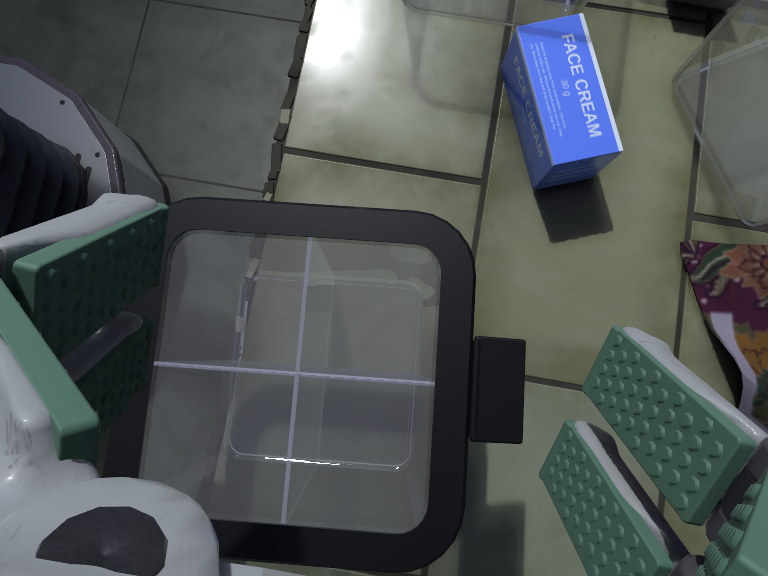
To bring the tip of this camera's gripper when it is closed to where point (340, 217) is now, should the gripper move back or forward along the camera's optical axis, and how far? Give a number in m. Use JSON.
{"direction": "forward", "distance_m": 0.076}

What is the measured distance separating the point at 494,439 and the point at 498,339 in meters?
0.040

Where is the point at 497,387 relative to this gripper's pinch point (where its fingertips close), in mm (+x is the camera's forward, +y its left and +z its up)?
(69, -48, -22)

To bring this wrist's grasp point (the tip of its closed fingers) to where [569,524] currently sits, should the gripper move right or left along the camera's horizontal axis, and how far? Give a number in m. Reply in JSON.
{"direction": "right", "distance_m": 0.049}

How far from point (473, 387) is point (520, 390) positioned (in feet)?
0.065

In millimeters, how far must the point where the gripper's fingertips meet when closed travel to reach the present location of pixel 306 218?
94

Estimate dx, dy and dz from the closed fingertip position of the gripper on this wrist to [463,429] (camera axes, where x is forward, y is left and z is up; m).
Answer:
(0.064, -0.033, -0.038)

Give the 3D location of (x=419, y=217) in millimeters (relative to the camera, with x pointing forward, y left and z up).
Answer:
(204, -15, 29)

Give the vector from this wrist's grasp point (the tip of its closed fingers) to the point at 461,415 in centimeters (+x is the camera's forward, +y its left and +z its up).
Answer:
(6.5, -3.3, -3.3)

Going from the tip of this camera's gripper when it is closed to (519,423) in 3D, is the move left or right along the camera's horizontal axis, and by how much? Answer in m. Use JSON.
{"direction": "right", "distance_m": 0.057}

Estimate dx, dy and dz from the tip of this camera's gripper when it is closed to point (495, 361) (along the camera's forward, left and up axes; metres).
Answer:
(0.070, -0.047, -0.012)

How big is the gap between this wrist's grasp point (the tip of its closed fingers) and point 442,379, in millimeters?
74

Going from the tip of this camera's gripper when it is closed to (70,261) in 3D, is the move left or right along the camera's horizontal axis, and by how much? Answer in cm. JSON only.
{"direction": "left", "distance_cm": 4.8}

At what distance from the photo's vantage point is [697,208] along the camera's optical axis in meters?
0.309

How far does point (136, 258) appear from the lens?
4.01 inches

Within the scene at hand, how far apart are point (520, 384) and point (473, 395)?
0.067 feet

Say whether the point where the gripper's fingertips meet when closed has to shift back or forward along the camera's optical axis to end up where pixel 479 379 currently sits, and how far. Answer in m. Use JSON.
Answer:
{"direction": "forward", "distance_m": 0.068}

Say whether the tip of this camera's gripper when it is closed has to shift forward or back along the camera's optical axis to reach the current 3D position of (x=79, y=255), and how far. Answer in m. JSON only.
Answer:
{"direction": "back", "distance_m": 0.048}

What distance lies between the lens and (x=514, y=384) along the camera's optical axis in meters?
0.198

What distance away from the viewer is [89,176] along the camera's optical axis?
2.561ft
